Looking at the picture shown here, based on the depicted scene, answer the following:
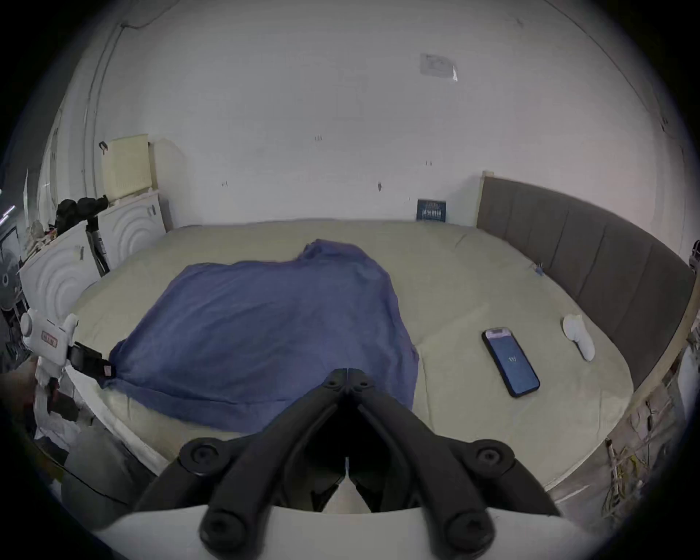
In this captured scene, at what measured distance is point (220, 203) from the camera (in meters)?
1.171

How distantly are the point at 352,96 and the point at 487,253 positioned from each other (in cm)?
103.8

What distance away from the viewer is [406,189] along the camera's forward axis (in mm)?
1079

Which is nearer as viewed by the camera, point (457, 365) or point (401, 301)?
point (457, 365)

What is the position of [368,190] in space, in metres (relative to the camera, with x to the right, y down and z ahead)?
(0.101, -0.509, 1.098)

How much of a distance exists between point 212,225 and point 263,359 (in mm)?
1298

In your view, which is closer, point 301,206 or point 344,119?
point 344,119

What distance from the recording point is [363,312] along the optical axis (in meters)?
0.411

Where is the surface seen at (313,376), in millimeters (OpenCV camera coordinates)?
(-56, 145, 291)

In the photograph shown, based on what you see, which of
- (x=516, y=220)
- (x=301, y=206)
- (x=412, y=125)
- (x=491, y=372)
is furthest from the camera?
(x=301, y=206)

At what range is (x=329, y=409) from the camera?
74 mm

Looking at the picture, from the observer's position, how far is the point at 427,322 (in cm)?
39.0

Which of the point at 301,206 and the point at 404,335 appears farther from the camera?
the point at 301,206

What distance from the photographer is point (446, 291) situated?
475 mm

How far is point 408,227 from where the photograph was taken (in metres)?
0.958

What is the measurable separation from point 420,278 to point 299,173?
3.093 feet

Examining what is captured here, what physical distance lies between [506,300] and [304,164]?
114.4cm

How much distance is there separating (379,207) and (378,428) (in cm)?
119.3

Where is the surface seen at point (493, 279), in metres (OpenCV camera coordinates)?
(0.410, -0.003, 0.504)

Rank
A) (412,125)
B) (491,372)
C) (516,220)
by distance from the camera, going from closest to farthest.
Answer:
(491,372), (516,220), (412,125)

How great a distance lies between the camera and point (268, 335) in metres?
0.359

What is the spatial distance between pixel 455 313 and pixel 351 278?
0.851 feet

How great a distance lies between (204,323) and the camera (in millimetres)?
371
